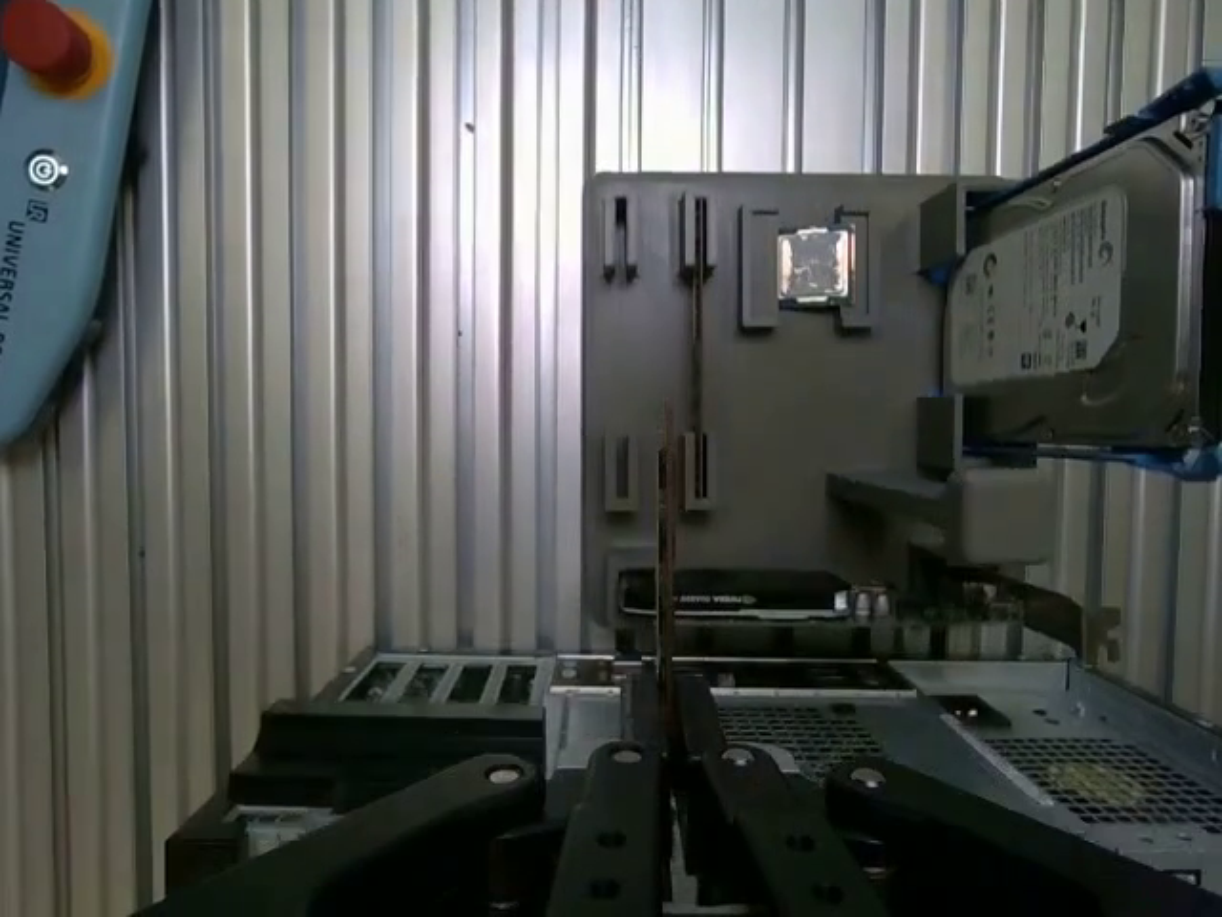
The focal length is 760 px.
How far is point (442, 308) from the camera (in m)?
0.361
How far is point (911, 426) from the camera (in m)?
0.362
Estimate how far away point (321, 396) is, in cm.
36.1
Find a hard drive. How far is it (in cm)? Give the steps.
Position in the image: (1075, 287)
Edges: (1071, 169), (1082, 444)
Span in pixels = sqrt((1082 - 1071)^2 + (444 - 169)^2) = 275 px
Physical span ≈ 9.7 cm
Distance from the camera = focal length * physical span / span in pixels = 760 * 9.7 / 275 = 26.8 cm
